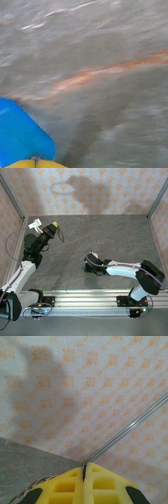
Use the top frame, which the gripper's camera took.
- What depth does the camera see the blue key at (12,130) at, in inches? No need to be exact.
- 5 in
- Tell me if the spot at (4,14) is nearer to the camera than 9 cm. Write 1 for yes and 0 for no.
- 0
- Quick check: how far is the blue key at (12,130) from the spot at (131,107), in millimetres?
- 49 mm
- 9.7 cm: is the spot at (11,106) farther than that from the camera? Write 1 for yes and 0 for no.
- 1
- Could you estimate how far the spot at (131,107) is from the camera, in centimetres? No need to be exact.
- 13 cm
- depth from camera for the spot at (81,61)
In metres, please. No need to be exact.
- 0.13 m
